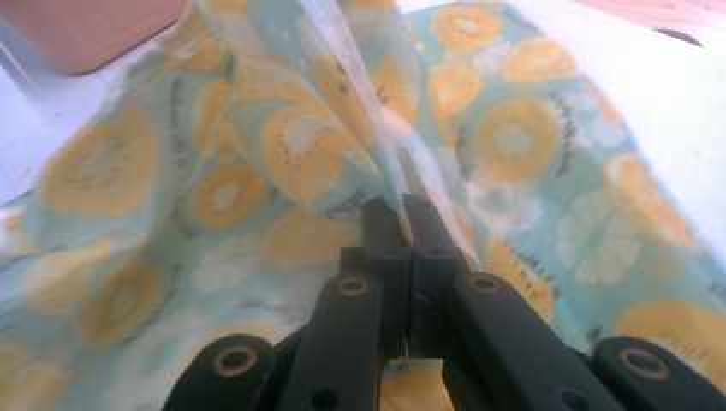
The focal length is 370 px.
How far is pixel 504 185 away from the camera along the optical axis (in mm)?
202

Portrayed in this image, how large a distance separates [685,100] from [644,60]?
0.04 m

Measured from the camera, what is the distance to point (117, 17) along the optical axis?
0.29m

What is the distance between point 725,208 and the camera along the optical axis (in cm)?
17.3

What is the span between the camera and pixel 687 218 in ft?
0.57

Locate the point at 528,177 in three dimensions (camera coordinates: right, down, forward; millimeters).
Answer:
(91, -15, 204)

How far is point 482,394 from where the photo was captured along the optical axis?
61 millimetres

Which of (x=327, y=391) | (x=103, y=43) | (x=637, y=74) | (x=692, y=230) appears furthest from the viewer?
(x=103, y=43)

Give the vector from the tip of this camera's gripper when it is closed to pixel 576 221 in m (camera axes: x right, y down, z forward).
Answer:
(0.100, 0.002, 0.076)

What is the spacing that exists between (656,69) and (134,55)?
38.1 centimetres

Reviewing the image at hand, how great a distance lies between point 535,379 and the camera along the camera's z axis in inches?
2.07

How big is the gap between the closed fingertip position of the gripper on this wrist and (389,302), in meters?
0.03

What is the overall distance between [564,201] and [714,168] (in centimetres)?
7.2

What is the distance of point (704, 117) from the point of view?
201 millimetres

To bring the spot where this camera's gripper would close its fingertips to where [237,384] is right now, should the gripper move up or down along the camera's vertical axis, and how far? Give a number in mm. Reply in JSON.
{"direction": "down", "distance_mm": 20}

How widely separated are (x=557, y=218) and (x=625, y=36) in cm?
14.3

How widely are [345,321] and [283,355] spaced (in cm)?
1.2

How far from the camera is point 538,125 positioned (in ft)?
0.69

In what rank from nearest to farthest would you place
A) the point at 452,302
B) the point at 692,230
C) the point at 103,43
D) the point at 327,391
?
1. the point at 327,391
2. the point at 452,302
3. the point at 692,230
4. the point at 103,43

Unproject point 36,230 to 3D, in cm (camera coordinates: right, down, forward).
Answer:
(-16.6, 1.3, 18.8)

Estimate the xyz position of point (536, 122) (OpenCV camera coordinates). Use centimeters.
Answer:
(9.9, -4.7, 21.0)

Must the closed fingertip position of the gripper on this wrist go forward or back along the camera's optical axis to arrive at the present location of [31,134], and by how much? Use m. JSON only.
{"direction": "forward", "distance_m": 0.165}

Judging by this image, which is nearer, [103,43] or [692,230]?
[692,230]

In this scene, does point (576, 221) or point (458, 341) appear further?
point (576, 221)

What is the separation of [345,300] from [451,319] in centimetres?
2.4

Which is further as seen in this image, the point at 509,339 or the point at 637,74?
the point at 637,74

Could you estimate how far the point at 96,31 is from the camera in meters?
0.29
